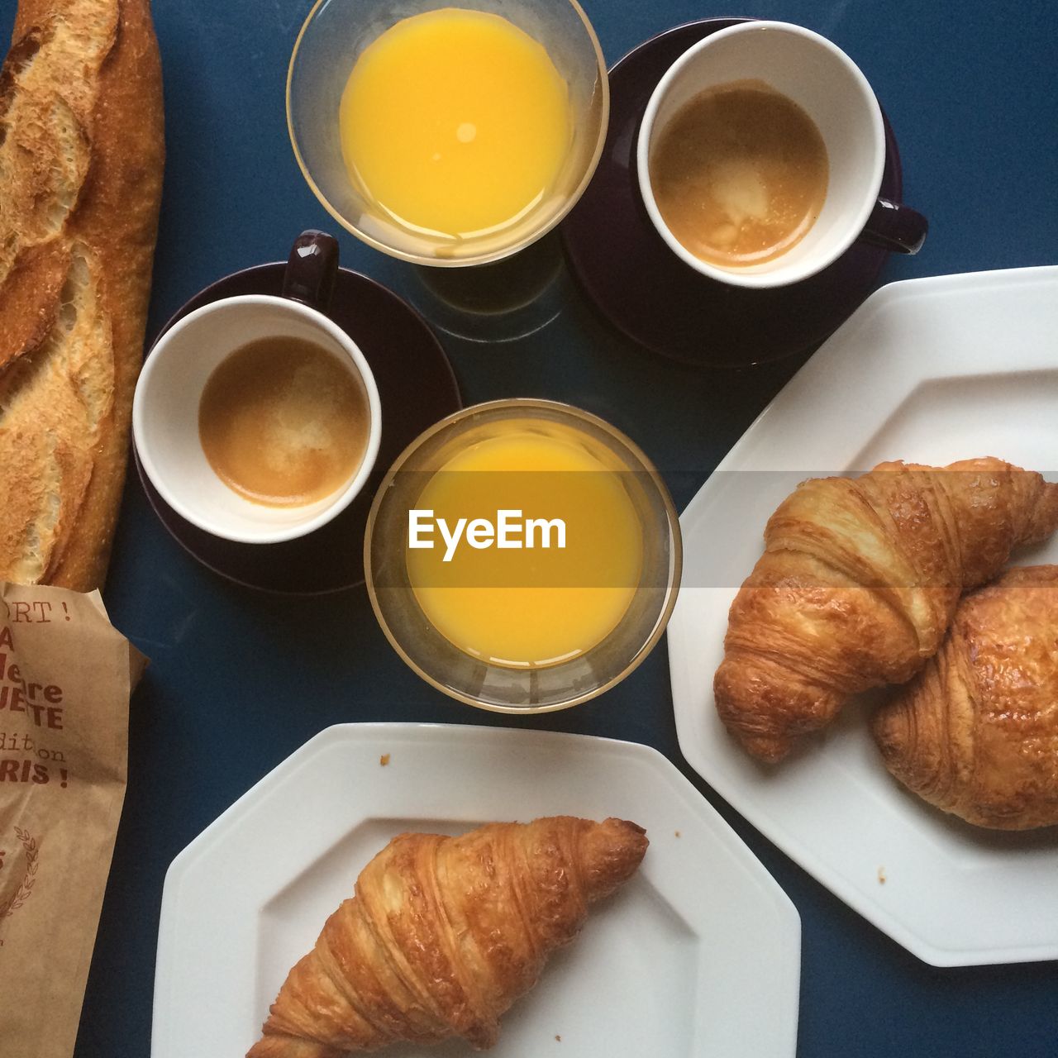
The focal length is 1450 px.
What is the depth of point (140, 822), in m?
0.462
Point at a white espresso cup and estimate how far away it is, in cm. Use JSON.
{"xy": [188, 386], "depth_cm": 41.8}
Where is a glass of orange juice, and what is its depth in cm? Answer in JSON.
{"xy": [522, 555], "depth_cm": 40.5}
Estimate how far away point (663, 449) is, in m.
0.459
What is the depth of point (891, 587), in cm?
42.3
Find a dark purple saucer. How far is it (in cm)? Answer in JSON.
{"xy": [669, 282], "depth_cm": 43.1}
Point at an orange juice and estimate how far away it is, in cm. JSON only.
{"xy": [533, 569], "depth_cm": 40.5}
